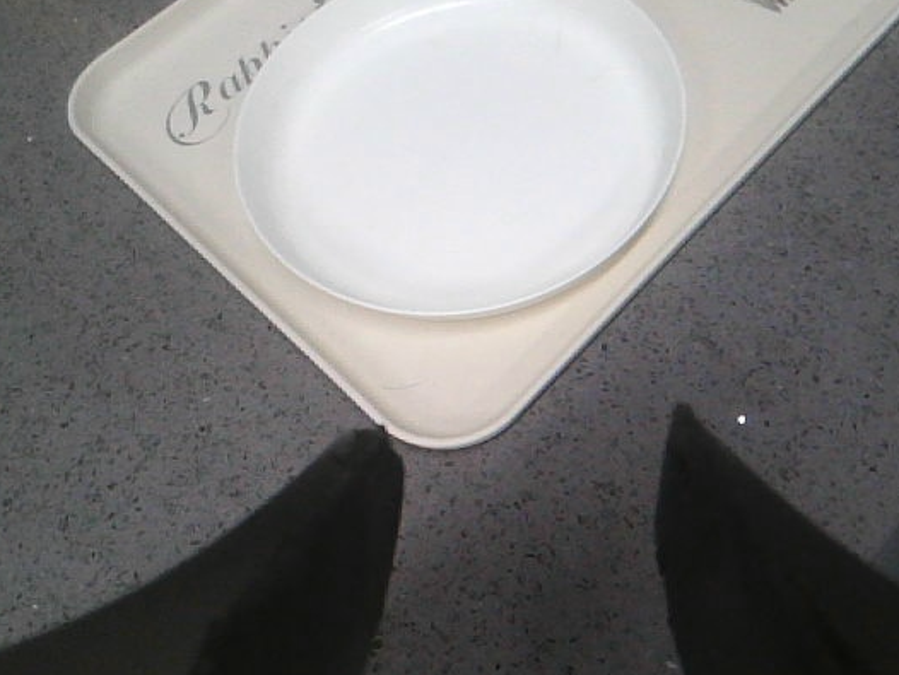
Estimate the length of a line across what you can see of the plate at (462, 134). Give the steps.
Physical size ≈ 18.4 cm
Opposite edges: (236, 136), (682, 136)
Size in the image = 682 - 236 = 446 px
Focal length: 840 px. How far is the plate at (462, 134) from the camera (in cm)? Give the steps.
Depth = focal length × physical size / size in the image = 840 × 18.4 / 446 = 34.7 cm
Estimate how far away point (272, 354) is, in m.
0.320
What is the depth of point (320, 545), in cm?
8.9
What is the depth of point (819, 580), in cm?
7.9
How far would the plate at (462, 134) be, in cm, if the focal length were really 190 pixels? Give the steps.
Depth = focal length × physical size / size in the image = 190 × 18.4 / 446 = 7.8 cm
